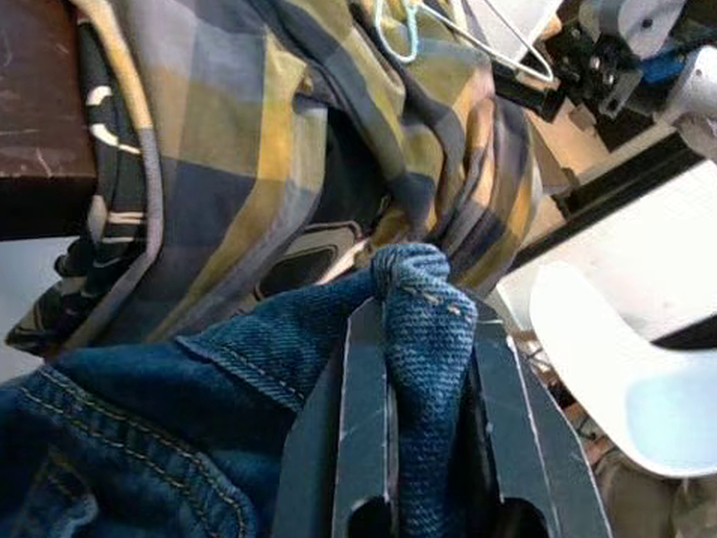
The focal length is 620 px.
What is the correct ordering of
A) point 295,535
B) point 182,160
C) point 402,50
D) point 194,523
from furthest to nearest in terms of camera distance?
point 402,50 > point 182,160 > point 194,523 > point 295,535

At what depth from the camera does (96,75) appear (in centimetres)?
24.9

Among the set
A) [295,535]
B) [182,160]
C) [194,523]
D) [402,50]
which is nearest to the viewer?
[295,535]

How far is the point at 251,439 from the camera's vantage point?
110mm

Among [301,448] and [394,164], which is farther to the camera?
[394,164]

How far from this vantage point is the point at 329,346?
0.352 ft

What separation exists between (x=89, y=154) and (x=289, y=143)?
0.281ft

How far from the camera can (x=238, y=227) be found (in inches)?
10.99

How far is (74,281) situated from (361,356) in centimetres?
24.3

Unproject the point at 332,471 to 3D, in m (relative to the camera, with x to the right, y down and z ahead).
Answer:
(-0.003, 0.022, 0.066)

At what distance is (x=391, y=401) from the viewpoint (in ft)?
0.240

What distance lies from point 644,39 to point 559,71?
0.221ft

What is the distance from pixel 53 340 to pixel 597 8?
34.8 cm

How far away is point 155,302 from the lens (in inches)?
11.27

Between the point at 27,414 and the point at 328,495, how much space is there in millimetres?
89

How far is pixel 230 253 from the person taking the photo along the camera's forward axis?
28.6 centimetres

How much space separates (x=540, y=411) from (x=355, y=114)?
10.14 inches

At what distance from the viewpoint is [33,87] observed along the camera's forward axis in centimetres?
23.3

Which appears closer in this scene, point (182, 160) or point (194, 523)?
point (194, 523)

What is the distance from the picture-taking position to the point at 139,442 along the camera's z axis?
11.5 centimetres

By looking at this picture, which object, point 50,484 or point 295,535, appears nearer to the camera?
point 295,535

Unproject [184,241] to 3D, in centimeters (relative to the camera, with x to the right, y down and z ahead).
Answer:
(-7.5, -1.2, 26.4)

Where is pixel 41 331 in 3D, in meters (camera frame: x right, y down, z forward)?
(-0.163, 0.032, 0.320)
